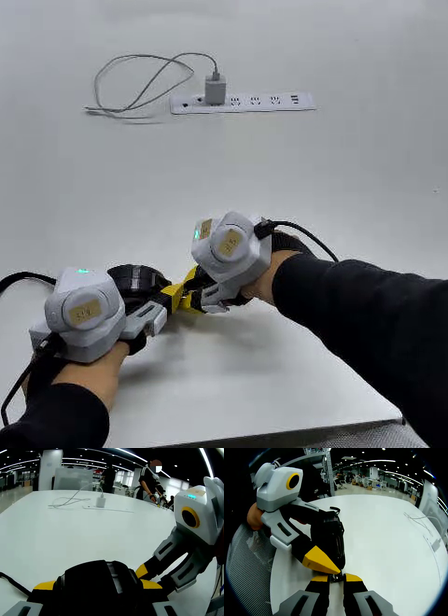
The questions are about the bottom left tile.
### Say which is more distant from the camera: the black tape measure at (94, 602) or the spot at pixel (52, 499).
the spot at pixel (52, 499)

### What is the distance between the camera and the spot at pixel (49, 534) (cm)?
21.9 cm

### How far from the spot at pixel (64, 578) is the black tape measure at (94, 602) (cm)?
3.3 cm

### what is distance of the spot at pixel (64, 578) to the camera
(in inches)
2.8 in

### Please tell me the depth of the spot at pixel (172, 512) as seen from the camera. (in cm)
130.6 cm

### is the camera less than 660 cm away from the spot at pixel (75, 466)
yes

